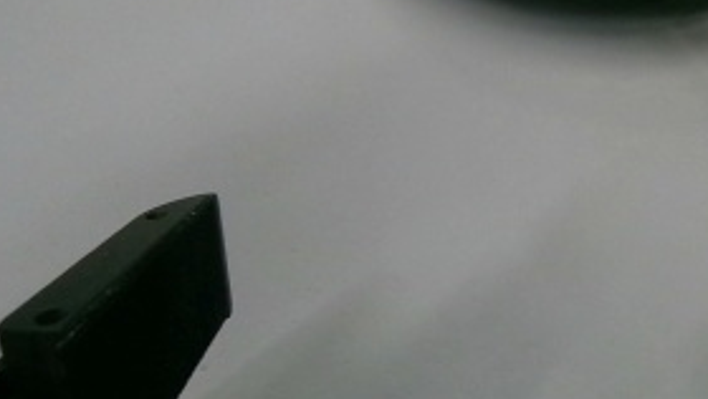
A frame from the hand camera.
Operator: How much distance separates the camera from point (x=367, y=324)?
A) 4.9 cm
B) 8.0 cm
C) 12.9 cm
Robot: C) 12.9 cm
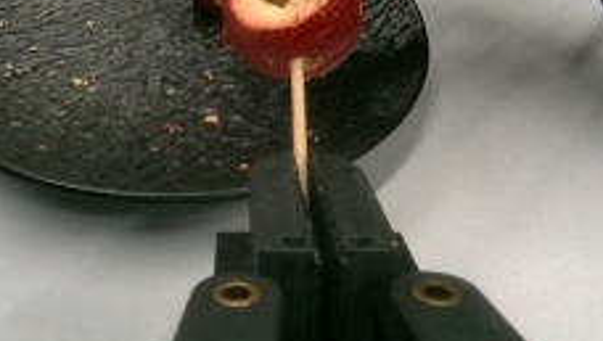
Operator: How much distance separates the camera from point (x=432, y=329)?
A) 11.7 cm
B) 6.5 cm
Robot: B) 6.5 cm
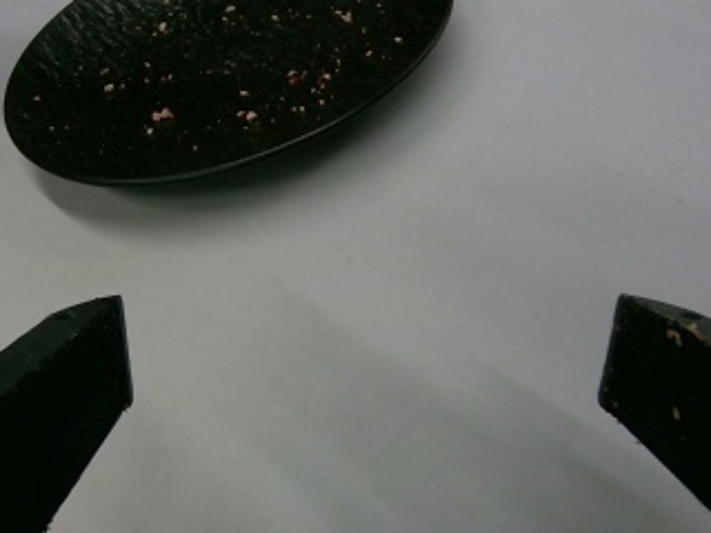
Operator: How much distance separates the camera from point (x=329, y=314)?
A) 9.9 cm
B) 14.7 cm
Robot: B) 14.7 cm
